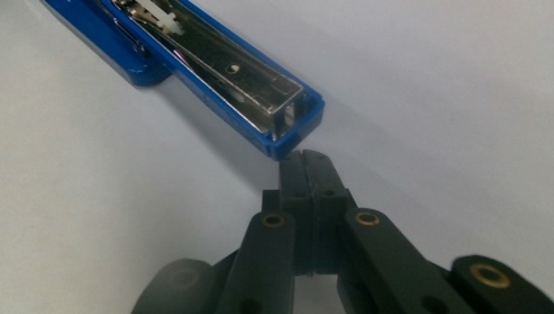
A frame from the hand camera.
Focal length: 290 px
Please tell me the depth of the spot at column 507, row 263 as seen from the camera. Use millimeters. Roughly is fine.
100
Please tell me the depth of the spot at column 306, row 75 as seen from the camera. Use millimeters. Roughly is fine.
138
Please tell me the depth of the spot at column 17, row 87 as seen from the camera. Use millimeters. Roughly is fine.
145
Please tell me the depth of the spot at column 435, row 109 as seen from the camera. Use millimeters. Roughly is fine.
126
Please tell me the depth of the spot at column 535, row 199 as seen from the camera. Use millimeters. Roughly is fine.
108
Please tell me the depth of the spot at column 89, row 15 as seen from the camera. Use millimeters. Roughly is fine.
149
